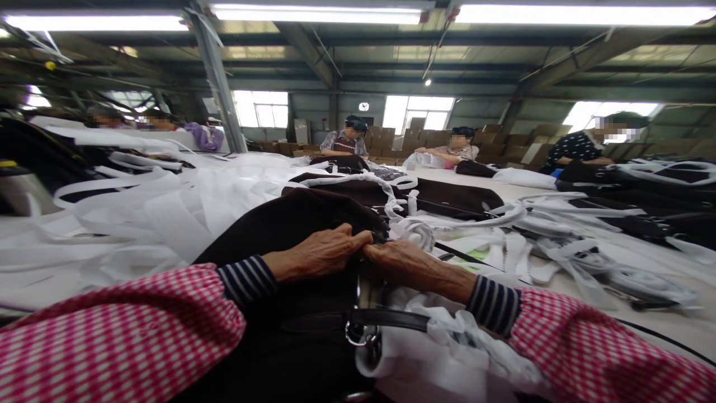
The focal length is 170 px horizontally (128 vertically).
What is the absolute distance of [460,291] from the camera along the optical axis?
0.674ft

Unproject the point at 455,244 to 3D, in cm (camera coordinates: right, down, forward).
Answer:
(23.1, 14.1, 41.6)

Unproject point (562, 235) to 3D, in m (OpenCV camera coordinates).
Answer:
(0.458, 0.106, 0.392)

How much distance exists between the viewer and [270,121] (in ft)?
21.465

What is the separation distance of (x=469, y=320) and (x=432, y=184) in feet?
1.944

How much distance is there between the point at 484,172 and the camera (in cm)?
129.4

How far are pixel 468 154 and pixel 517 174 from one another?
49.1 centimetres

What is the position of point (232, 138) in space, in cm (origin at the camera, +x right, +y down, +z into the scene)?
(-91.4, -59.0, 126.0)

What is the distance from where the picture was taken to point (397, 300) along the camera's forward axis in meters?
0.254

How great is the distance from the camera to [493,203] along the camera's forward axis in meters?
0.557

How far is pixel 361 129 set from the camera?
5.039ft

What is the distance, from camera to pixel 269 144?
642.1 centimetres

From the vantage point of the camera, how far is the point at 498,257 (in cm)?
36.7

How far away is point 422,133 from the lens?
472.5cm
